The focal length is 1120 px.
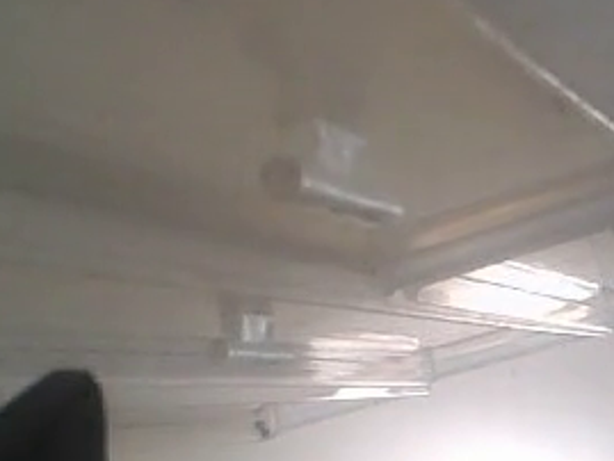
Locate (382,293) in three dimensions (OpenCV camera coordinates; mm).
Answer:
(17, 14, 252)

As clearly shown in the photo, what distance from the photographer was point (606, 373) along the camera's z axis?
895mm

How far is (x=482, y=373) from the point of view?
68.1cm

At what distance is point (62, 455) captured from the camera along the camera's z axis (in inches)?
4.09

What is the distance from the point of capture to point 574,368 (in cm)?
83.2

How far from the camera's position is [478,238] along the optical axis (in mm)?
225

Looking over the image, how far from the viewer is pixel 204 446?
430 mm

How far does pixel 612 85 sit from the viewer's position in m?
0.130

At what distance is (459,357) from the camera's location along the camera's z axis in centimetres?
40.1

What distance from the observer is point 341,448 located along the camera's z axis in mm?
511
